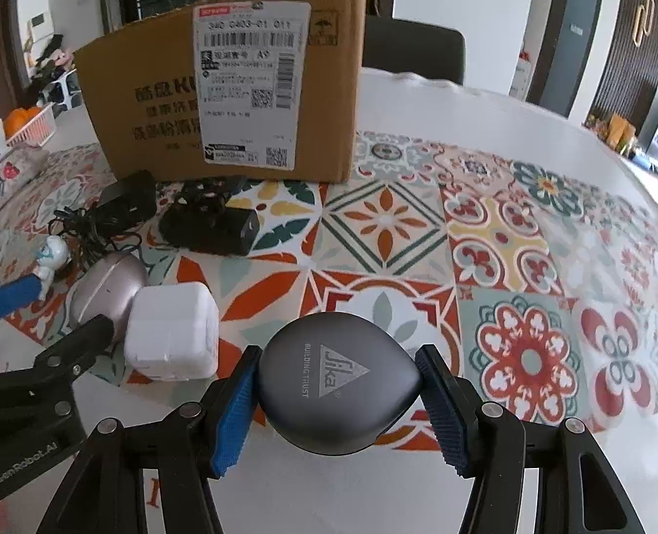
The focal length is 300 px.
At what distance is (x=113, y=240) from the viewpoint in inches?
7.86

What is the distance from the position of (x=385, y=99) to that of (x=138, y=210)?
0.348 metres

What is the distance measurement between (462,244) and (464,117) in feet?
0.886

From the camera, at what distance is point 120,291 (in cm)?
14.0

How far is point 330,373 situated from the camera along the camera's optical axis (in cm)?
9.3

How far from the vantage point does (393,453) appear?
11.7cm

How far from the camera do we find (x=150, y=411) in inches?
4.90

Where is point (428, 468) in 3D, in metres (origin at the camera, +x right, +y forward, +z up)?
(0.045, 0.111, -0.093)

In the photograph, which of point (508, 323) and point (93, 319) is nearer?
point (93, 319)

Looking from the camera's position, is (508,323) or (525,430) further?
(508,323)

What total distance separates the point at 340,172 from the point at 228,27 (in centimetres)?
13.6

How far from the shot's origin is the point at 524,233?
0.682 ft

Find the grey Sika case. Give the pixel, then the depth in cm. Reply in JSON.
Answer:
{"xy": [336, 391], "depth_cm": 8.9}

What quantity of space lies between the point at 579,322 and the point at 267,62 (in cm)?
26.9

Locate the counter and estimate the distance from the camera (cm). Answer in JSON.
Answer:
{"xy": [384, 513], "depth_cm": 9.8}

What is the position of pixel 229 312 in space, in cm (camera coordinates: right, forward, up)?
(-5.6, 16.4, -2.5)

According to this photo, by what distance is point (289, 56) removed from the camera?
0.149 metres

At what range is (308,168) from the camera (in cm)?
22.4

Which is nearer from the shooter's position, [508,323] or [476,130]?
[508,323]
